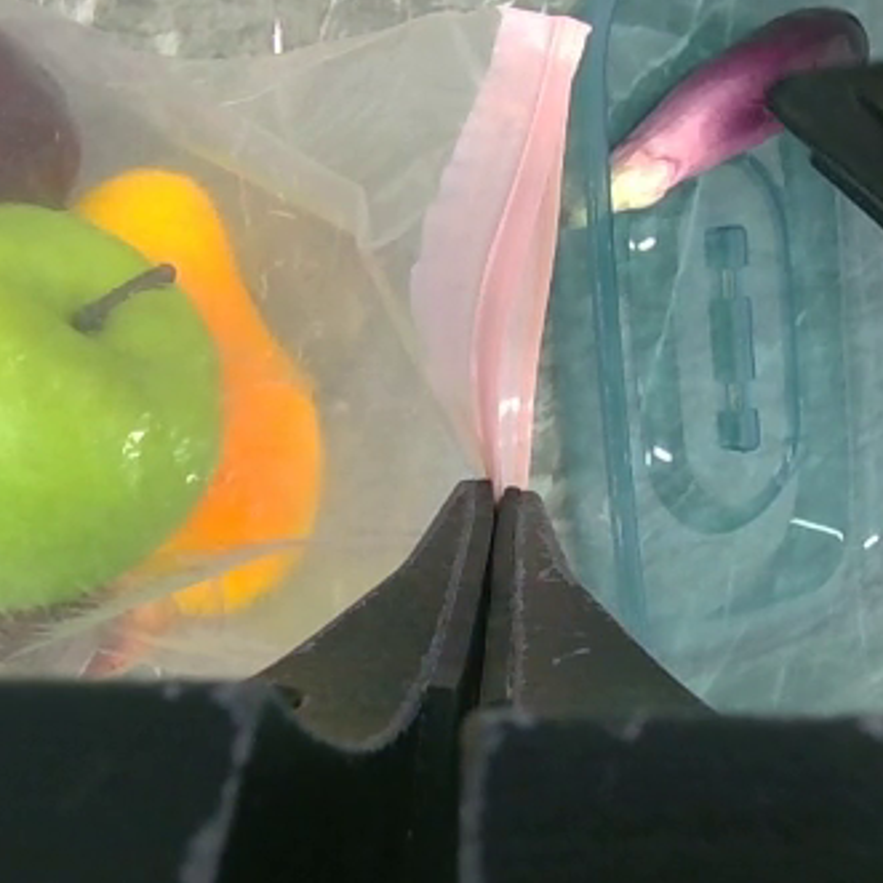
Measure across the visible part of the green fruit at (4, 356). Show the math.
Physical size ≈ 8.0 cm
Edge pixels: (4, 204), (4, 609)
Size in the image = 609 − 204 = 405 px
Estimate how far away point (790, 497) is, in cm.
52.2
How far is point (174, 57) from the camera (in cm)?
34.5
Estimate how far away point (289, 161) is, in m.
0.361
